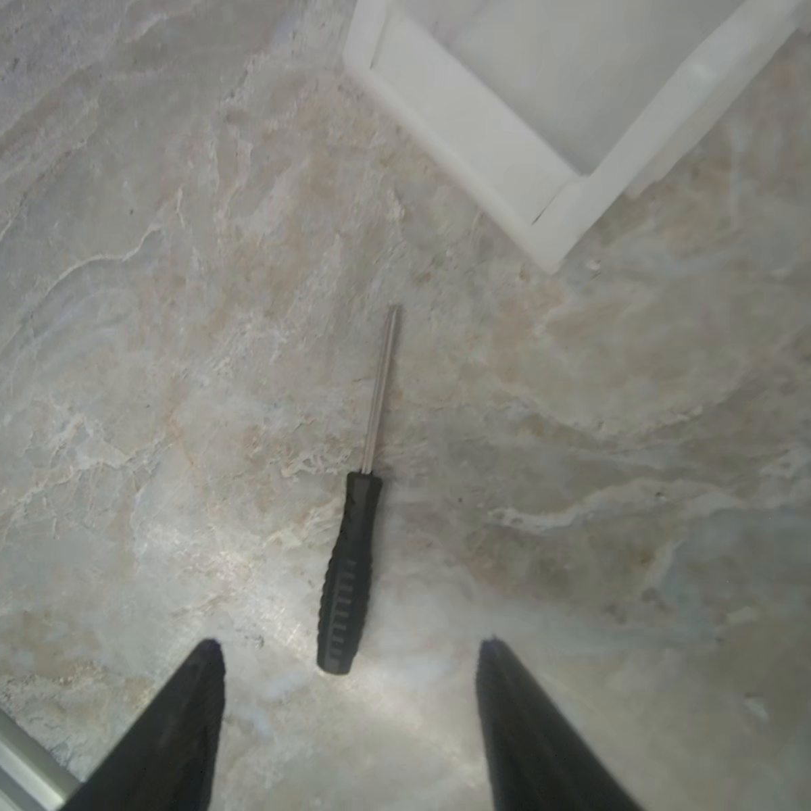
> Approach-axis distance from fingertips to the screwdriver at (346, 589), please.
72 mm.
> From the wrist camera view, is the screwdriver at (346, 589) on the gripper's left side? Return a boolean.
True
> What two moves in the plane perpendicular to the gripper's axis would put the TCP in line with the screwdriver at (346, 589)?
Left 10 mm, down 57 mm.
